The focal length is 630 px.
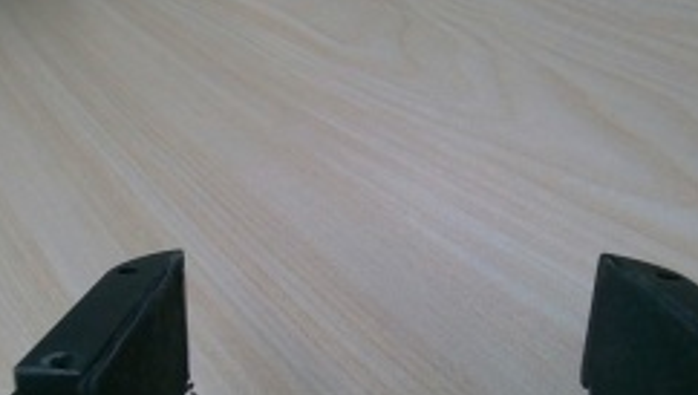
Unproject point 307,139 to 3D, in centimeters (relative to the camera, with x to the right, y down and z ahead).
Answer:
(-1.3, -1.8, 19.8)

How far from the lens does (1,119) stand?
0.239 meters

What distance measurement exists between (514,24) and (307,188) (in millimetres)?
94

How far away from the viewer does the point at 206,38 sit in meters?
0.249

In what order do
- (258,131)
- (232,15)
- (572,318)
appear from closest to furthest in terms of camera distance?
(572,318)
(258,131)
(232,15)

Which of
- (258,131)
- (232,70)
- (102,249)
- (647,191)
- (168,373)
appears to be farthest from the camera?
(232,70)

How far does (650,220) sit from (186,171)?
0.133 metres

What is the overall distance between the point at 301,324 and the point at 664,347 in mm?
91

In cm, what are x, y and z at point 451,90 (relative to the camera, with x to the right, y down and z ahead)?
(3.2, -3.3, 20.1)

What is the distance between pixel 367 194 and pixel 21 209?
0.115 m

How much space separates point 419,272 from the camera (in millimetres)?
156

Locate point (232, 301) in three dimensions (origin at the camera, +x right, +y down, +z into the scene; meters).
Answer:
(-0.030, 0.027, 0.161)

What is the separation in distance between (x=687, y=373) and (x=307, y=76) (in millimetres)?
169

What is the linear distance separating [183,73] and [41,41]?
8.4 centimetres

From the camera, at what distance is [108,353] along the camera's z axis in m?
0.068

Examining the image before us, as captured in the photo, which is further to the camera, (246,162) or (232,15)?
(232,15)

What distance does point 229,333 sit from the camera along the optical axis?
15.4 centimetres

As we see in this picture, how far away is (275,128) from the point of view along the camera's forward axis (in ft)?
0.669

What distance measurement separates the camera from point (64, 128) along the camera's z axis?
0.746 feet

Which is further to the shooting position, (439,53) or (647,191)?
(439,53)

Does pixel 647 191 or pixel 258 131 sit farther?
pixel 258 131

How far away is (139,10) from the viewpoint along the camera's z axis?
0.277 metres

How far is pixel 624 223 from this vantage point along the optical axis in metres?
0.155
